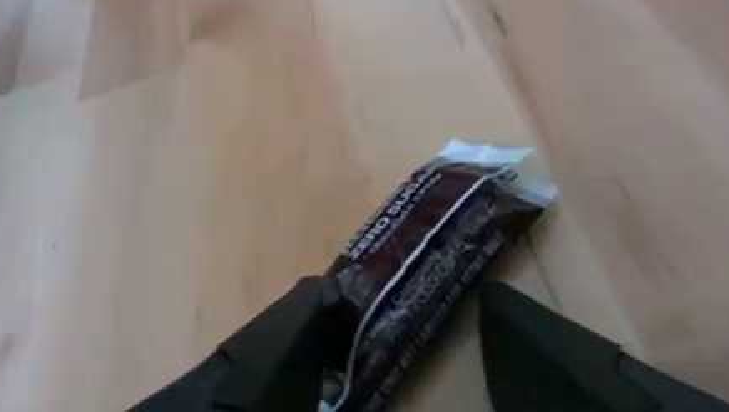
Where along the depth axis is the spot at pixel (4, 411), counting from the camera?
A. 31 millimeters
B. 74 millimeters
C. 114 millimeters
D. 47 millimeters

C

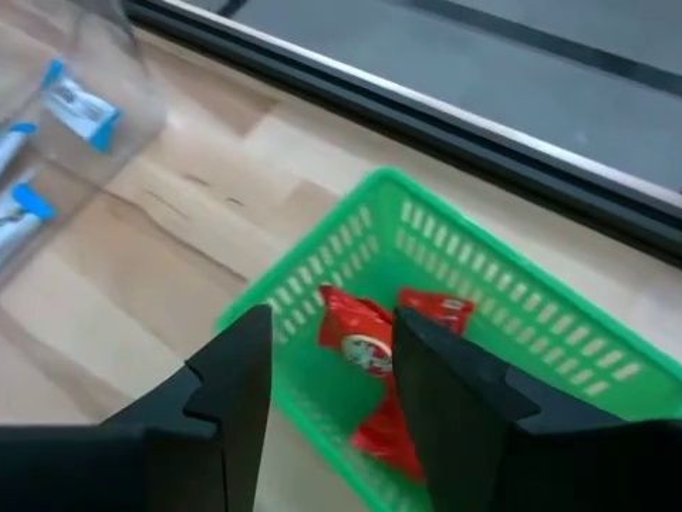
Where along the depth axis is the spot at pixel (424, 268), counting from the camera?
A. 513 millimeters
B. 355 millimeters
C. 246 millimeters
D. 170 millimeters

C

